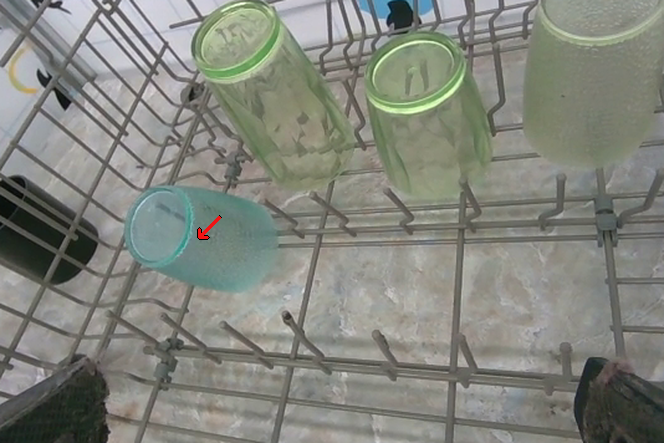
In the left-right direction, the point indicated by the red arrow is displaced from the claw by 9cm to the left.
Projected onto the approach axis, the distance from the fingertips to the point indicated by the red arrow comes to 21cm.
